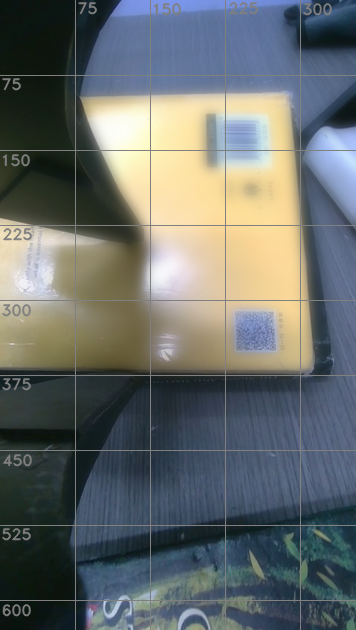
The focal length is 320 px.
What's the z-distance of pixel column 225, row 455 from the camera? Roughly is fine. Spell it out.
one hundred forty-five millimetres
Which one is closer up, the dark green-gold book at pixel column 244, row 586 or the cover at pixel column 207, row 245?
the dark green-gold book
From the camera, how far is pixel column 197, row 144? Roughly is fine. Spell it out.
one hundred sixty-three millimetres
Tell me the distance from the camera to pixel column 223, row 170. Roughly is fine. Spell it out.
one hundred fifty-nine millimetres
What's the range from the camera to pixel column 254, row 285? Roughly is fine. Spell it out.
one hundred forty-three millimetres
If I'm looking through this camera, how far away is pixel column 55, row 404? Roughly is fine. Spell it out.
ninety-eight millimetres
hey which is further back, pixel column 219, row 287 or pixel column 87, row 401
pixel column 219, row 287
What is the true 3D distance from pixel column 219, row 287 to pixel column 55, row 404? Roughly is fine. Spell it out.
eighty-three millimetres
